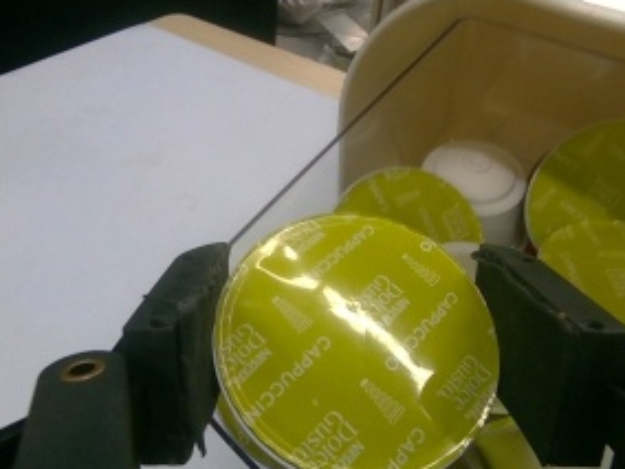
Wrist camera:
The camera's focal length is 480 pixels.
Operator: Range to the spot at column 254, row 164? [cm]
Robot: Measured from the camera, the spot at column 254, row 164 is 40.0 centimetres away.
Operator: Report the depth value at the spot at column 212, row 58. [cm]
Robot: The estimated depth of the spot at column 212, row 58 from the camera is 52.9 centimetres.
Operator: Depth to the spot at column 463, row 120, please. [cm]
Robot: In this image, the depth of the spot at column 463, row 120 is roughly 20.9 centimetres.
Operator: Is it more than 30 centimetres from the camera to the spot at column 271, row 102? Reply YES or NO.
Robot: YES.
